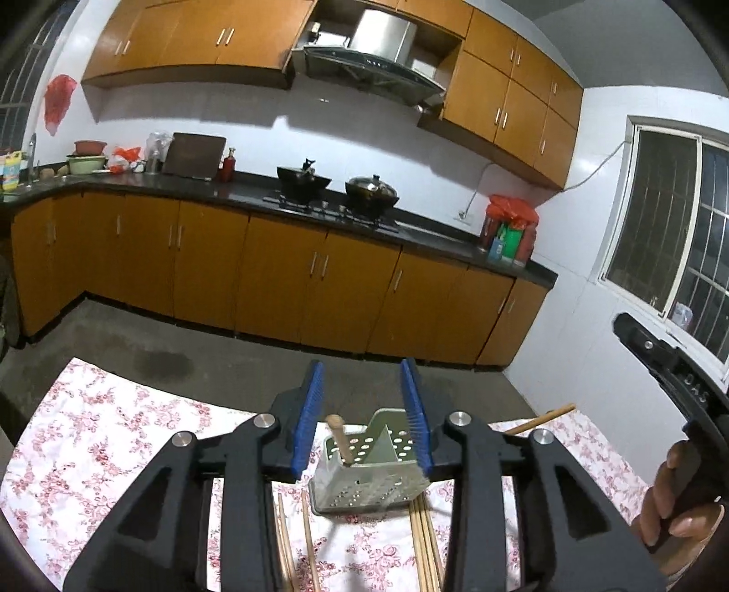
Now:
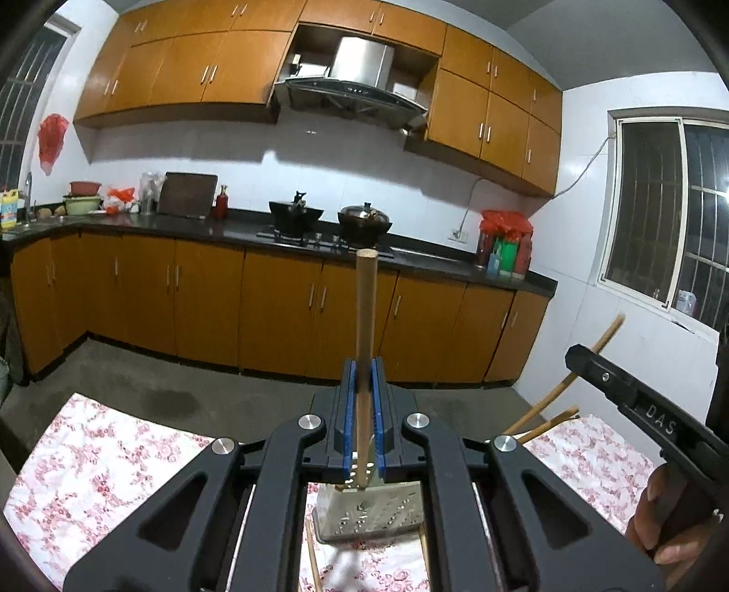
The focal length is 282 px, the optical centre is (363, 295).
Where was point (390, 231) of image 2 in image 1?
[396, 205]
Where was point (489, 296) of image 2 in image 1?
[488, 280]
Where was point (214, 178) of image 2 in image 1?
[223, 140]
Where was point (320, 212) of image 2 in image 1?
[328, 181]
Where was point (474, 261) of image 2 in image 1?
[477, 243]
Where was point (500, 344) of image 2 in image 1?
[495, 328]
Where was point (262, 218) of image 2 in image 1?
[268, 183]
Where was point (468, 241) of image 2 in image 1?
[473, 223]
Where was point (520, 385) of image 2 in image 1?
[510, 371]
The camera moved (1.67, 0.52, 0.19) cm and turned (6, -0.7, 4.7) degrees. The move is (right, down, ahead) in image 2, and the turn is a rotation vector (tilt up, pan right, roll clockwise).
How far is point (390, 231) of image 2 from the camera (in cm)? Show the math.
Same point in image 1: (396, 205)
Lens distortion: small
Without the rotation = (396, 205) rotated by (-6, 0.7, -4.7) degrees = (392, 234)
Parallax in y = 234 − 231 = 3 px, too small to triangulate
Depth ≈ 188.2 cm
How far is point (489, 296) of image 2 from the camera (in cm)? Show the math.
Same point in image 1: (488, 280)
Lens distortion: too large to triangulate
Depth ≈ 153.4 cm
